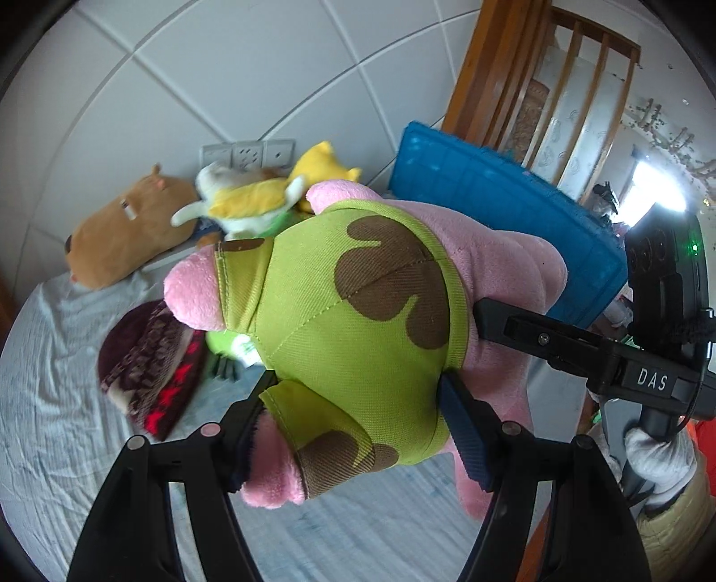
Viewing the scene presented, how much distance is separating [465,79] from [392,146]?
0.414m

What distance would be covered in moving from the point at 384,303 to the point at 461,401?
4.5 cm

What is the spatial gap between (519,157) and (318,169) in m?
1.435

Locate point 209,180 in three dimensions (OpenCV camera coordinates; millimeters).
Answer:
(-205, -169, 314)

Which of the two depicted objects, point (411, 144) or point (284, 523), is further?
point (411, 144)

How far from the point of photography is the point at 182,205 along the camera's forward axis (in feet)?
1.287

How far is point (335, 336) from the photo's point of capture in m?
0.097

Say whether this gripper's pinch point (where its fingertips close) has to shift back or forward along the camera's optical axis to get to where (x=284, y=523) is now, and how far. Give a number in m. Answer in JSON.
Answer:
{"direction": "forward", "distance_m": 0.087}

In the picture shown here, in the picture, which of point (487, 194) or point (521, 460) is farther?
point (487, 194)

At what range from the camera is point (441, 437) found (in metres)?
0.115

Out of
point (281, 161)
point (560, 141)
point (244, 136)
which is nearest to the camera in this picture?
point (244, 136)

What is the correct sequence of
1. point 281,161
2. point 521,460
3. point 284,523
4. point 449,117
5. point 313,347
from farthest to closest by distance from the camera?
point 449,117 > point 281,161 > point 284,523 > point 313,347 > point 521,460

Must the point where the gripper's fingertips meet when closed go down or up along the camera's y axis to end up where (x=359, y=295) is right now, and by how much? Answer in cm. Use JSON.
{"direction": "up", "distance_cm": 3.7}

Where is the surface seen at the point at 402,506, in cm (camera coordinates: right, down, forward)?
(5.3, 24.3, 25.9)

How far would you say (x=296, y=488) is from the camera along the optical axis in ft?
0.252

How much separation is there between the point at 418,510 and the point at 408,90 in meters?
1.096

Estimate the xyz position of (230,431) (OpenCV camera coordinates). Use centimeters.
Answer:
(-4.0, 4.1, 7.4)

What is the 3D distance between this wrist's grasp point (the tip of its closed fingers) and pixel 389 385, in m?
0.035

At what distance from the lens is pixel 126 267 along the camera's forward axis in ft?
1.159

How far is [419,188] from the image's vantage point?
1.934 ft

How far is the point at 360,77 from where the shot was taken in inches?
23.72

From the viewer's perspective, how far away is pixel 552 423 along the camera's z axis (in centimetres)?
38.4

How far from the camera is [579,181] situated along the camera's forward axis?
3.855 ft

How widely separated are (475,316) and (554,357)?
4.2 cm

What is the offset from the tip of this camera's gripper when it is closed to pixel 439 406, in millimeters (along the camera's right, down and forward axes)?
(35, 9, -24)

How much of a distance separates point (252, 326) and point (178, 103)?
60.9 cm
